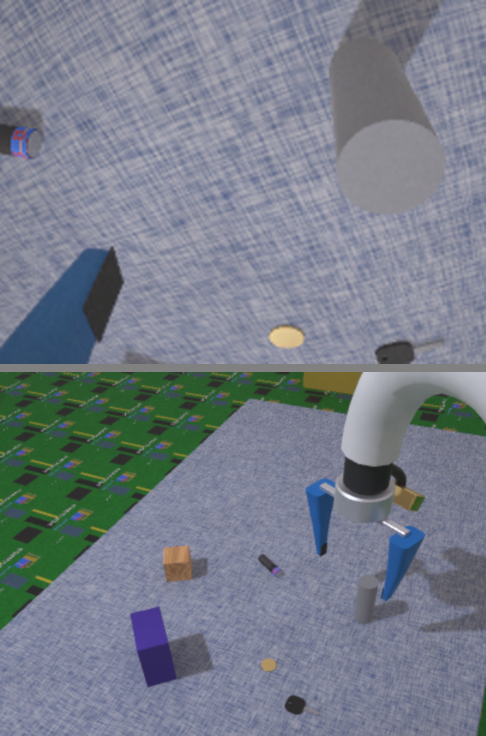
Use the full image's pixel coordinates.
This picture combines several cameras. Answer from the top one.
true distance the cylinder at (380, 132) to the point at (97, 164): 14.7 centimetres
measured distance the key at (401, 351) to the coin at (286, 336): 7.3 centimetres
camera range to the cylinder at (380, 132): 10.1 centimetres
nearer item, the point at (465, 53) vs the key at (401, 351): the point at (465, 53)
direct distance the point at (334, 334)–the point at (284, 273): 5.8 centimetres
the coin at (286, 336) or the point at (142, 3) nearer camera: the point at (142, 3)
